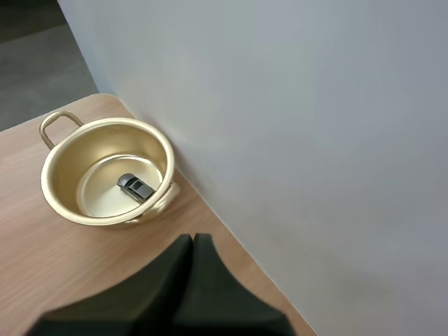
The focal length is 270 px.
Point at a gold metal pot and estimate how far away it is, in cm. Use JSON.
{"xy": [145, 144], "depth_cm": 40.2}
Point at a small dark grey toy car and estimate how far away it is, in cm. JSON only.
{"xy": [135, 187], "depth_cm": 37.8}
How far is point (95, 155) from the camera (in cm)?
40.6
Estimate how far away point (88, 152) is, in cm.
39.3
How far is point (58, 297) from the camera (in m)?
0.329
